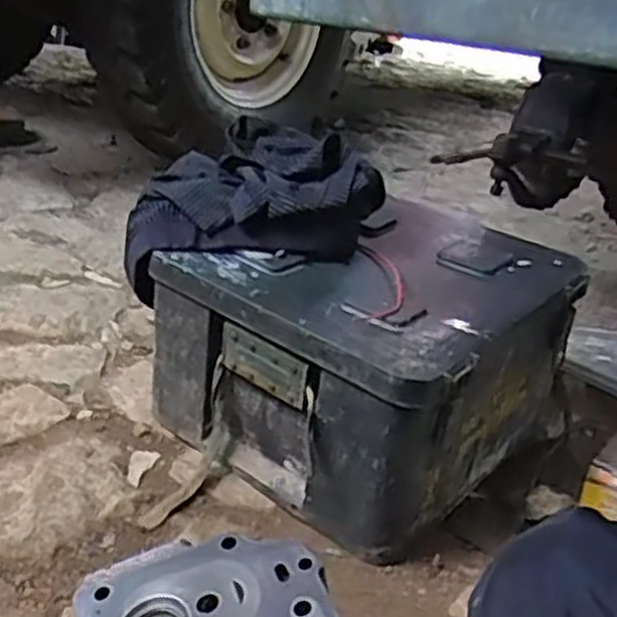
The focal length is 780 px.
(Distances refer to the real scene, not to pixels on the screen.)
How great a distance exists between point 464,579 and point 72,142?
1.753 m

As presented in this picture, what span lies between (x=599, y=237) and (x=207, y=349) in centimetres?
127.8

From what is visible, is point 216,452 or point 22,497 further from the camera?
point 216,452

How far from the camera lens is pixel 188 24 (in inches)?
67.44

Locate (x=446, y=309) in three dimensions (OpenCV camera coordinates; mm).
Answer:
(139, 1, 805)

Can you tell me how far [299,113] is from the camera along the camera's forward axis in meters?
2.150

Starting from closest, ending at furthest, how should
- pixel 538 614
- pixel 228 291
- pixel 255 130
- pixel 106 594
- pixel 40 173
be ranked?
pixel 538 614 < pixel 106 594 < pixel 228 291 < pixel 255 130 < pixel 40 173

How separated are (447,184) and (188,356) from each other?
1.375 metres

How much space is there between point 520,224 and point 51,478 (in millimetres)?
1416

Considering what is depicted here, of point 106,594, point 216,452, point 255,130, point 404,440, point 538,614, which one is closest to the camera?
point 538,614

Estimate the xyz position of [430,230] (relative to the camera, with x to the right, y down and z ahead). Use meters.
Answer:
(0.144, -0.092, 0.950)

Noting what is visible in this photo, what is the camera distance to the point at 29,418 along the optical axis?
92.0cm

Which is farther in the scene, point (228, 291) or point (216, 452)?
point (216, 452)

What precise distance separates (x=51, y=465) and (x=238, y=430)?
21.1 centimetres

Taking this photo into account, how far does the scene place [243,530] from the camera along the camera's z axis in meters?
0.816

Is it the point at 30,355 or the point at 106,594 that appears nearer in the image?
the point at 106,594

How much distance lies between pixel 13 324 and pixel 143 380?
25.4 cm

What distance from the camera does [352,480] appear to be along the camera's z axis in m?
0.759

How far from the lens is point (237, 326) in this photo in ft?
2.646

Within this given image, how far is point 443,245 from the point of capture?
922mm

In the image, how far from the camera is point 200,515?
0.829 m

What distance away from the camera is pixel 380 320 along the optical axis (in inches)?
30.12

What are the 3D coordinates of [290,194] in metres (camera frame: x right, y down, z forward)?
(-0.021, -0.125, 0.865)
